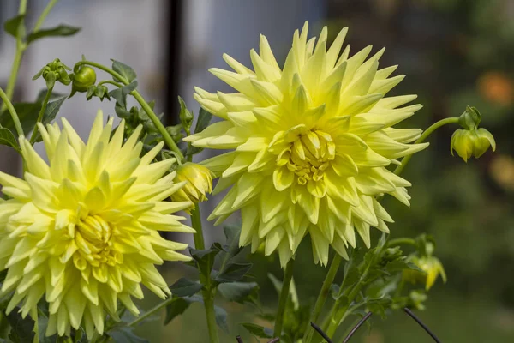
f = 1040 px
The span of the flower center near x=307, y=155 from edge to edge is 37 millimeters.
The physical width of the large yellow dahlia bloom near x=307, y=145 comes out to 146 millimeters.
A gripper closing on the unopened bud near x=193, y=183 needs an opening of about 24 millimeters.
The green stem near x=143, y=105 has a depth from the camera of 674 millimeters.
